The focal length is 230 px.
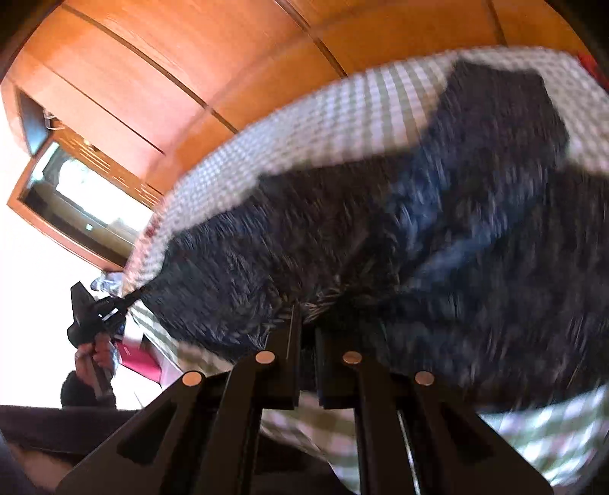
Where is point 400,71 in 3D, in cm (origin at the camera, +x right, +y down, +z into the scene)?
(16.1, -31.2, 27.7)

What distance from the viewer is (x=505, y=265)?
10.0 cm

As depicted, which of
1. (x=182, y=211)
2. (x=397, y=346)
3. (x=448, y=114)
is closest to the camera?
(x=397, y=346)

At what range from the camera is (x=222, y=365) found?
0.215 metres

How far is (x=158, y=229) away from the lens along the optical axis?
2.411 ft

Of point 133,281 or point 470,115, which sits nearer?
point 470,115

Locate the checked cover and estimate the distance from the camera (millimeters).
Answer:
[342, 110], 315 millimeters

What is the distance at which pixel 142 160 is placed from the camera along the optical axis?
835mm

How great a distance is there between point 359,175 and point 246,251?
0.476ft

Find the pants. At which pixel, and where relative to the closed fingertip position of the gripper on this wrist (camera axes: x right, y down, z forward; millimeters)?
(437,228), offset (84, -56, 4)

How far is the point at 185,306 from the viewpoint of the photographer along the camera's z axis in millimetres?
304

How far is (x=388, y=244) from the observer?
153 millimetres

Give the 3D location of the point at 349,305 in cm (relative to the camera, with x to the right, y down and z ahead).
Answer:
(3.1, 3.2, 15.5)

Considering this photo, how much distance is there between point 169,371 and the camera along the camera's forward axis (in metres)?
1.426

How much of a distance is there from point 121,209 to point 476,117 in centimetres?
369.2

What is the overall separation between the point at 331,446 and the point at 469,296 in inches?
5.23

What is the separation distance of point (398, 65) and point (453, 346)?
0.444m

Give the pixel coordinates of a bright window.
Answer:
[76, 198]

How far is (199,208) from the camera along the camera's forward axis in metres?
0.501

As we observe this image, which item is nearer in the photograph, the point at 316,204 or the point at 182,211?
the point at 316,204
